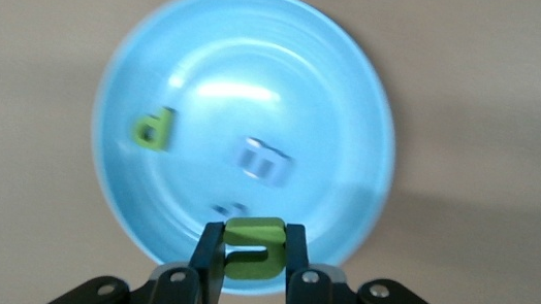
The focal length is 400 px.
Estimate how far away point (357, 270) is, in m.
0.273
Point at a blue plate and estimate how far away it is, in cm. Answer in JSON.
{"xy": [240, 106], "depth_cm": 27.8}
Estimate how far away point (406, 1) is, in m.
0.257
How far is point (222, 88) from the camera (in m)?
0.280
